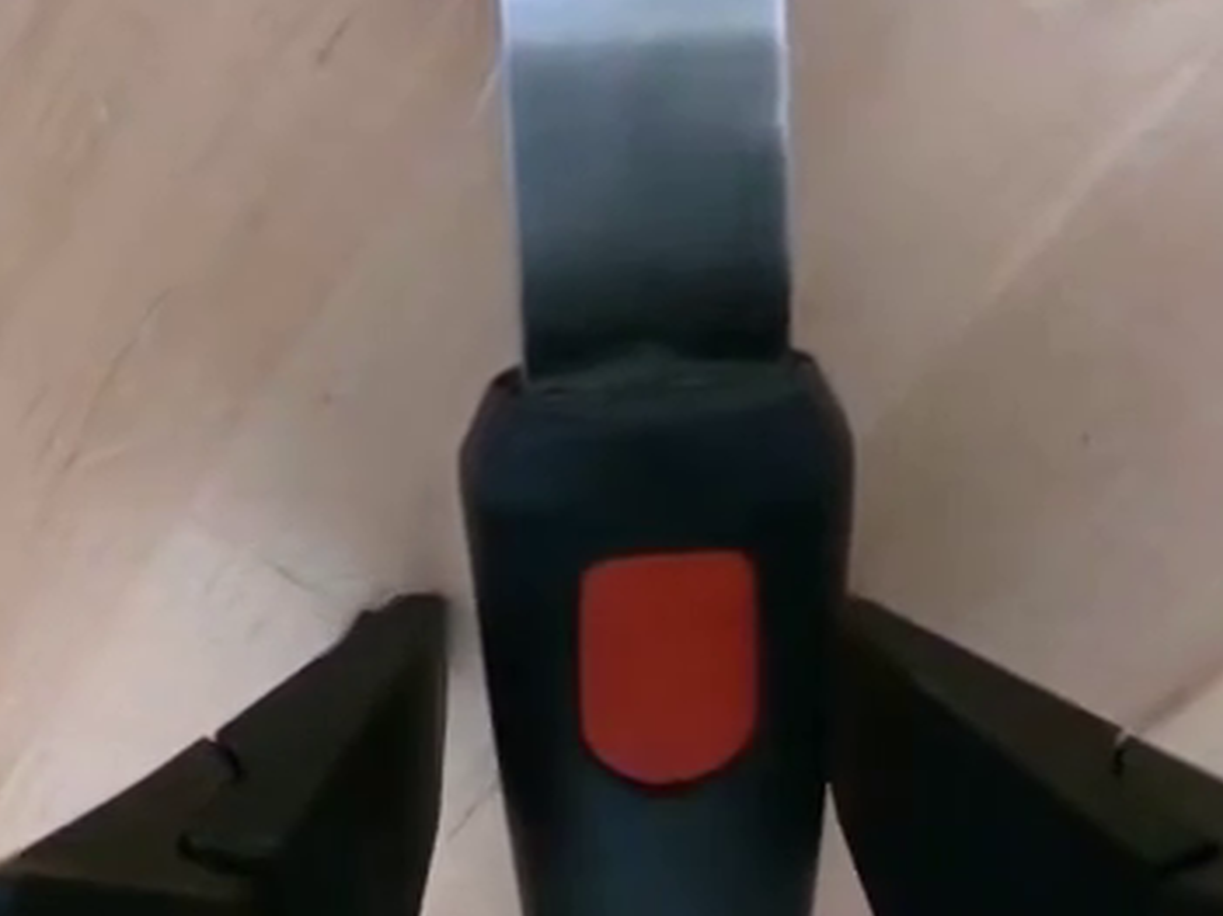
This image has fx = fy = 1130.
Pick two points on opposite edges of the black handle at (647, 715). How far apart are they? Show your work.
True size ~ 2.4 cm
Edges: (493, 715), (824, 715)
Size in pixels = 824 - 493 = 331 px
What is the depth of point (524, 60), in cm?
7.4
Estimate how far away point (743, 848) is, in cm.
8.4
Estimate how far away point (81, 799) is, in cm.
11.4
